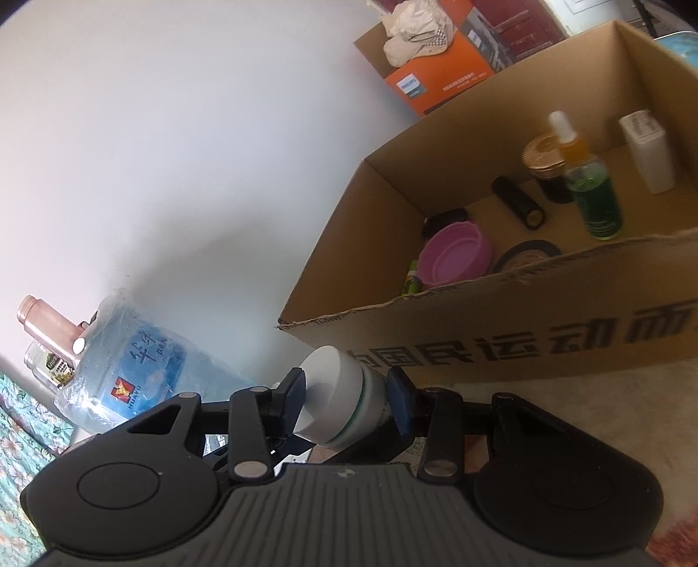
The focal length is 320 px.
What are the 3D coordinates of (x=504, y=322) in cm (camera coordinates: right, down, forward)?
(6.7, 1.0, 12.9)

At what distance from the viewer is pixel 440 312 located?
13.9cm

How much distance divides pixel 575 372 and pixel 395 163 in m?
0.264

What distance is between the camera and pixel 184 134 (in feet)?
2.454

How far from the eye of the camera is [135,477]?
0.047 m

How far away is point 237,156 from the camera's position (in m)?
0.838

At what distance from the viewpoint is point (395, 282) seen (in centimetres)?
32.0

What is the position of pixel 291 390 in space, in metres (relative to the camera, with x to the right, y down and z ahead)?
(-0.019, 0.032, 0.110)

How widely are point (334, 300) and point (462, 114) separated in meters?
0.203

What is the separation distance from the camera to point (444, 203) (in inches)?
13.45

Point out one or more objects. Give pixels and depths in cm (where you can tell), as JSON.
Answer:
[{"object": "blue water jug", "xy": [144, 375]}, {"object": "gold-topped jar", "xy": [545, 153], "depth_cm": 20.7}, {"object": "white charger", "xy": [646, 153]}, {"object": "open box", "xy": [567, 332], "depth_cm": 11.7}, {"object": "green dropper bottle", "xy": [598, 201], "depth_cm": 15.4}, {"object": "tape roll", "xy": [528, 253], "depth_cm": 21.5}]

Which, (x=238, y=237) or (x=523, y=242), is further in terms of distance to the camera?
(x=238, y=237)

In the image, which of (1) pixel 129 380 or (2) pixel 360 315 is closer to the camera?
(2) pixel 360 315

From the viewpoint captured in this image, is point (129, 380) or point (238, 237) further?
point (238, 237)

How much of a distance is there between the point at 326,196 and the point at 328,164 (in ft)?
0.408

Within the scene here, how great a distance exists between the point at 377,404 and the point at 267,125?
1.001 m

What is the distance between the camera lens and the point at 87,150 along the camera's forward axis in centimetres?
58.3

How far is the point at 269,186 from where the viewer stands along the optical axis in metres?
0.892
